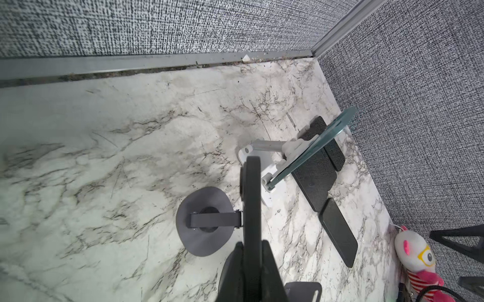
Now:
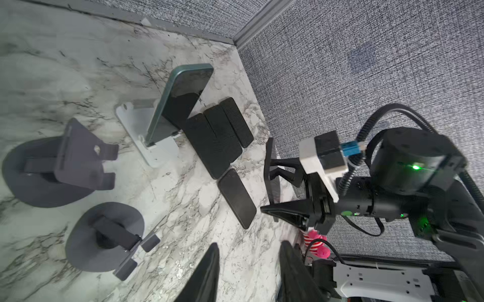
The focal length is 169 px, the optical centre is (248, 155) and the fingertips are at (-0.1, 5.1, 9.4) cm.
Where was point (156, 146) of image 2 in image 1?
[275, 188]
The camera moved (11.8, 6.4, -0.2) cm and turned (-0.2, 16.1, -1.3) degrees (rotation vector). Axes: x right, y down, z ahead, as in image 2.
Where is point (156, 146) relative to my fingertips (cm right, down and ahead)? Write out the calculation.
Match in image 1: (275, 188)
Lens distortion: small
Without the rotation = (275, 188) rotated by (0.2, -16.1, 1.3) degrees = (226, 187)
Shift in x = 226 - 156 = 70 px
Pixels from centre = 226 - 248 = -22 px
Depth = (focal length * move right - pixels from centre * move ahead) / shift = (169 * 11.8 - (-22) * (-0.2)) / 70 = (1994.2 - 4.4) / 70 = 1989.8 / 70 = 28.4 cm
Right of the camera ≈ -15.6 cm
Down from the camera ≈ -1.4 cm
Offset = (right, down, depth) - fingertips = (-15.6, -1.4, 28.4) - (-0.1, 5.1, 9.4) = (-15.5, -6.5, 19.0) cm
Between the fingers? no
